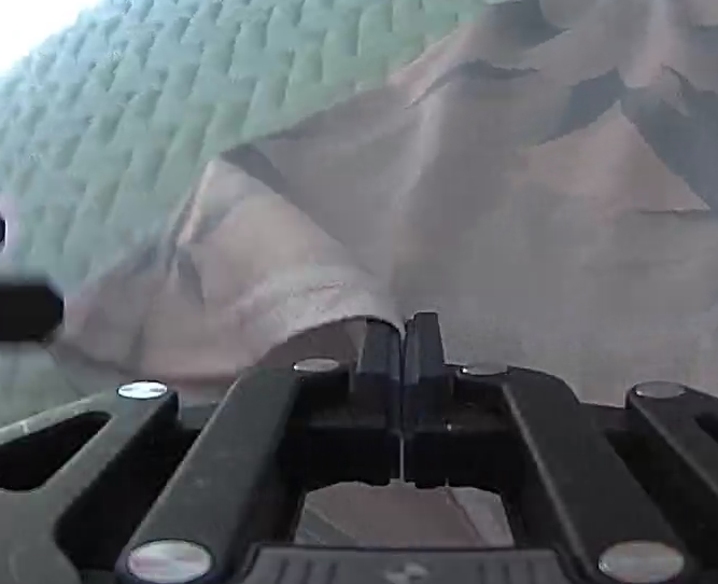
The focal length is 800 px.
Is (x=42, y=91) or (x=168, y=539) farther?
(x=42, y=91)

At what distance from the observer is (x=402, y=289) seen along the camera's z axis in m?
0.25

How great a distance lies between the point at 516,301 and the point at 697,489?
0.553 ft

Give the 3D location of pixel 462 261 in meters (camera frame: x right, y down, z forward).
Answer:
(0.033, -0.010, 0.253)

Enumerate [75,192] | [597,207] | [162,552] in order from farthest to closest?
[75,192] → [597,207] → [162,552]

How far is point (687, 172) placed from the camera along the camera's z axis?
254mm

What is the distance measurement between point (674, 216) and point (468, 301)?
0.07 metres

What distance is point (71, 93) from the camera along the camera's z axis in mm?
370

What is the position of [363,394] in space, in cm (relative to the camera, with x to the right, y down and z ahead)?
(0.0, 1.3, 10.0)

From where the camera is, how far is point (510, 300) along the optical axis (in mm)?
239

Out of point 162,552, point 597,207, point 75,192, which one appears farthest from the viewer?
point 75,192

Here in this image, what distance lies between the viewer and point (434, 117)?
0.30 metres

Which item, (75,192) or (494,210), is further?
(75,192)

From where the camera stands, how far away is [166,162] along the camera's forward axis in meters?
0.32

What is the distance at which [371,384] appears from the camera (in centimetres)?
10.1

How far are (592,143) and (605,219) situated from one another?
0.04m

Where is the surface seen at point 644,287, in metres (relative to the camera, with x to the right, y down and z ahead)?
(0.084, 0.000, 0.230)

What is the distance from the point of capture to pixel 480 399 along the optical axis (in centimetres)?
10.0

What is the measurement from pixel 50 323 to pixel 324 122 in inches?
6.23

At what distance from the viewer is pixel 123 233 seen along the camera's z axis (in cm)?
29.2

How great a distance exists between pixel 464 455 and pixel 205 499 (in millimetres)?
36

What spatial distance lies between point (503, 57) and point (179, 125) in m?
0.14

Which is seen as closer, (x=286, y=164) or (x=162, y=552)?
(x=162, y=552)
